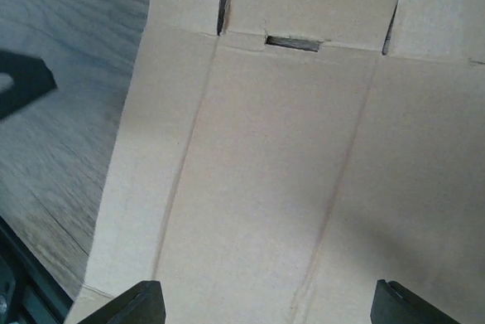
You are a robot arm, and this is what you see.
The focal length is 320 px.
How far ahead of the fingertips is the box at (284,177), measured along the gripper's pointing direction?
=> 8.1cm
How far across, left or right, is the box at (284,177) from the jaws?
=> right by 0.8cm
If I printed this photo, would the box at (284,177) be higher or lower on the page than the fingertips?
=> higher
